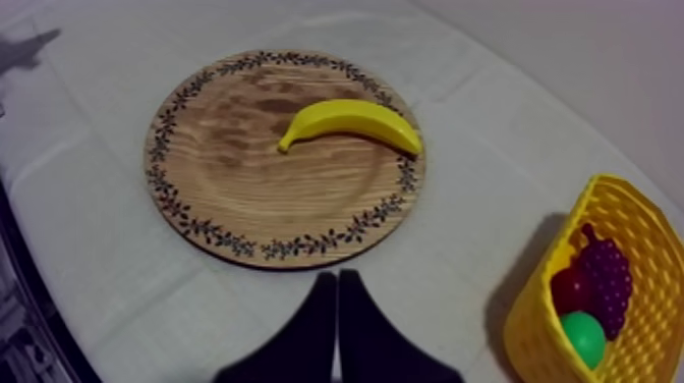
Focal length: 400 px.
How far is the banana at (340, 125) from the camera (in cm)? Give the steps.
Physical size ≈ 12.9 cm
Endpoints: (289, 125), (412, 127)
Size in the image = √((412 − 289)² + (127 − 125)²) = 123 px
Depth = focal length × physical size ÷ size in the image = 400 × 12.9 ÷ 123 = 42.0 cm
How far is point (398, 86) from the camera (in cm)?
50.6
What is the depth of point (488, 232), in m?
0.403
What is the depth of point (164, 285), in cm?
31.2
